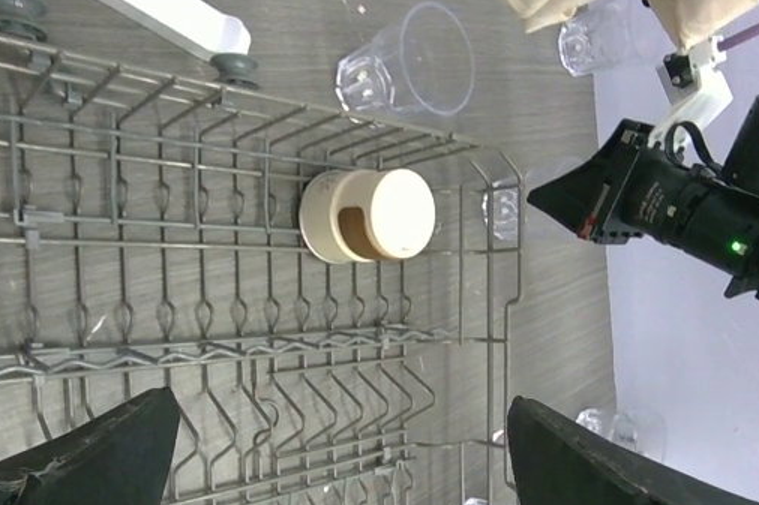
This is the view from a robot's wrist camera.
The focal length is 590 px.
[request] Please say which is closer to the gripper's fingertips: the tan-brown opaque cup or the beige cloth located at (695, 2). Answer in JSON.
[reply] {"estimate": "beige cloth"}
[request] Looking across the image horizontally, which side of the gripper fingers is the dish rack located at (128, 256) on? Answer in JSON.
[reply] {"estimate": "left"}
[request] Down or up in the picture: which way must the beige cloth located at (695, 2) go to end up at the dish rack located at (128, 256)? Answer in JSON.
[reply] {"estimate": "down"}
[request] If the beige cloth located at (695, 2) were pushed to the dish rack located at (128, 256), would it move closer to the viewer or farther from the viewer? Answer in JSON.
[reply] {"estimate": "farther"}
